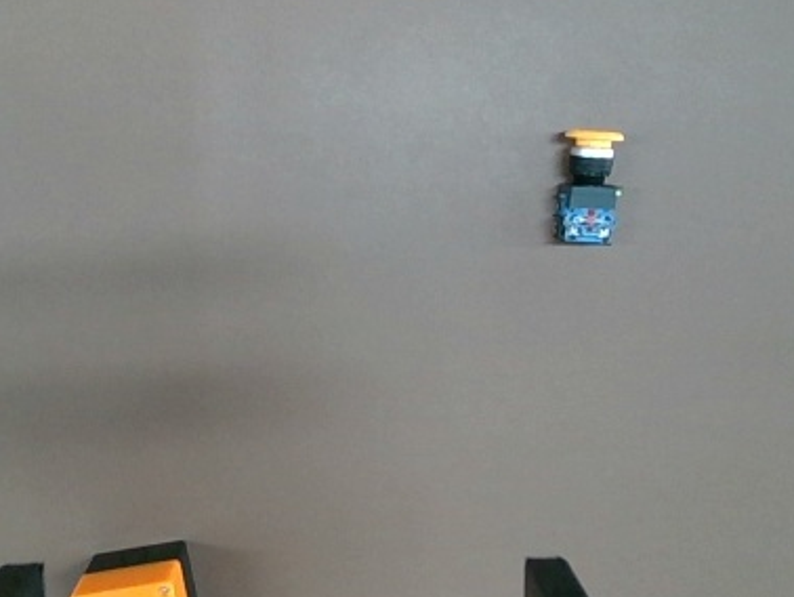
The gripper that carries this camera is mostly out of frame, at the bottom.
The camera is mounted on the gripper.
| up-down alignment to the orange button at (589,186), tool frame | 3.0 in up. |
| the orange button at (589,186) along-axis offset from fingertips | 15.6 in. |
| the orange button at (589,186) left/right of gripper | Right. |
